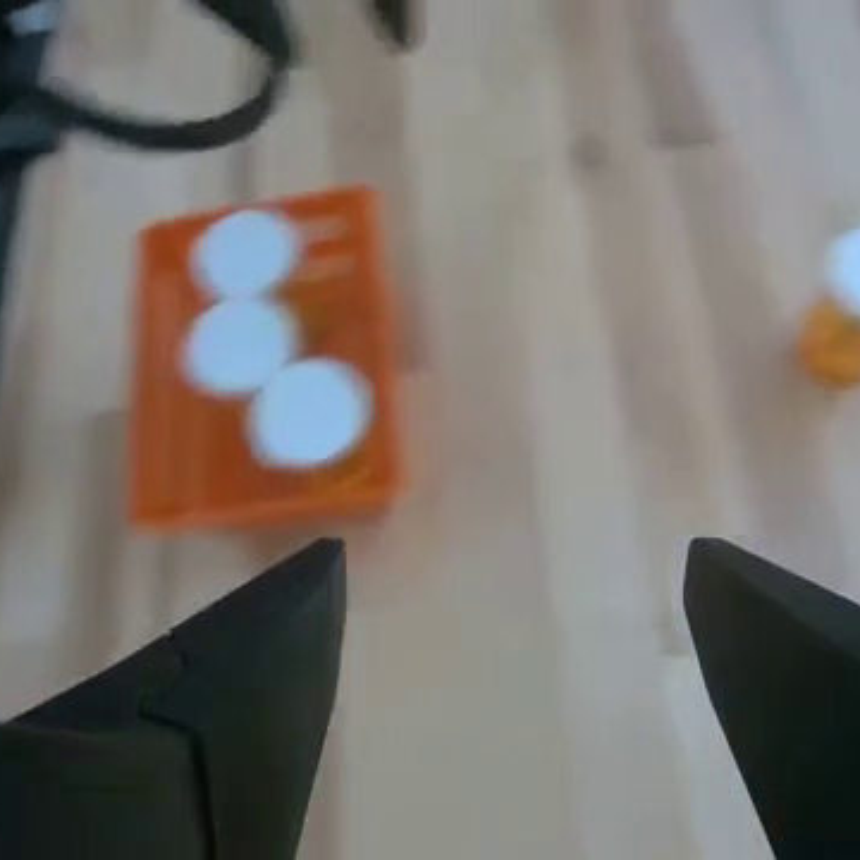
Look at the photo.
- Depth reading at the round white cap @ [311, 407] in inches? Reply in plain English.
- The range from the camera to the round white cap @ [311, 407] is 11.9 inches.
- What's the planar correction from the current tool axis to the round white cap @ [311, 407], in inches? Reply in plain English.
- To line the gripper up with the round white cap @ [311, 407] in its own frame, it should move 2.4 inches left and 1.6 inches down.
